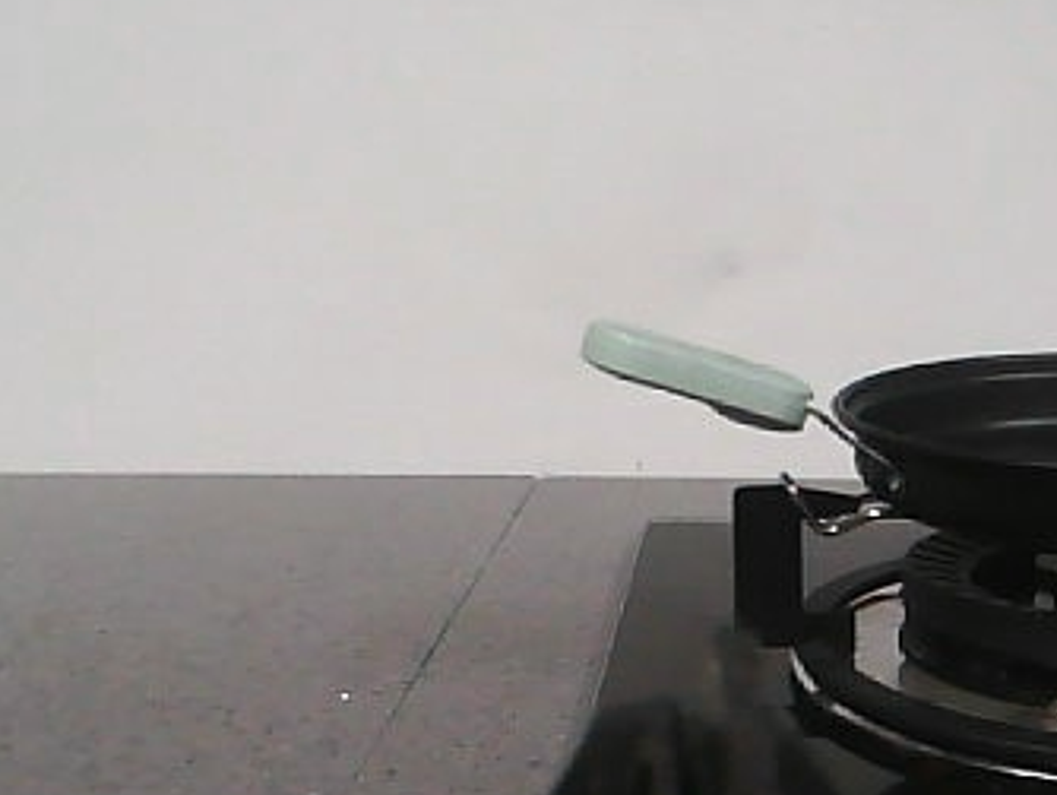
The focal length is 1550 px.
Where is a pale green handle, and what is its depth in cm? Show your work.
Pixel: (761, 397)
Edges: (583, 337), (809, 412)
Size in the image = √((809 − 583)² + (412 − 337)²) = 238 px
Physical size ≈ 6.4 cm
Distance = focal length × physical size / size in the image = 1550 × 6.4 / 238 = 41.7 cm
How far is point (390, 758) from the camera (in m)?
0.43
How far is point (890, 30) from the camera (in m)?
0.69
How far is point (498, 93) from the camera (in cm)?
70.8
